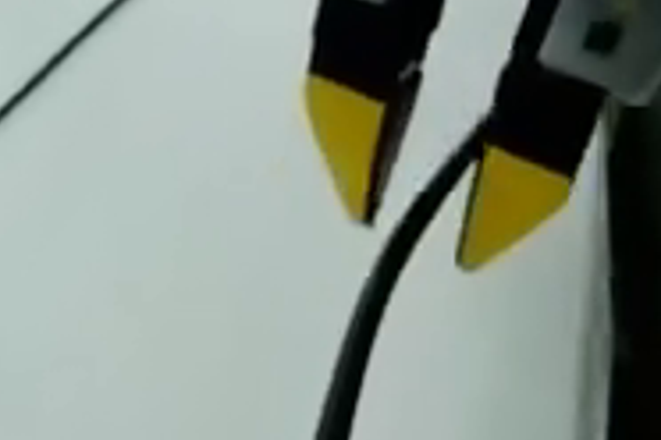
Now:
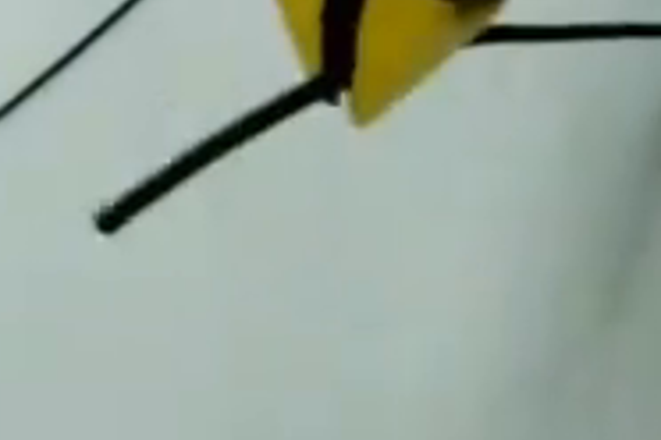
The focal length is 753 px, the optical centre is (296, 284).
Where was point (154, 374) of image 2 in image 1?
[87, 434]
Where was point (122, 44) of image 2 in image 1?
[49, 103]
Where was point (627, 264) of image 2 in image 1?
[550, 306]
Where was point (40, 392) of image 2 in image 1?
out of view
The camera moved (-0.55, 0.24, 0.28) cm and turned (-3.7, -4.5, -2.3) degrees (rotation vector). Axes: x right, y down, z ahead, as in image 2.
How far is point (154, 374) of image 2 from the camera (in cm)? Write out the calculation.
Same point in image 1: (87, 434)
Lens distortion: too large to triangulate
Depth by eye ≈ 28.7 cm
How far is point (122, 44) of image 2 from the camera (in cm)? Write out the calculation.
Same point in image 1: (49, 103)
Lens distortion: too large to triangulate
Depth by eye ≈ 43.3 cm
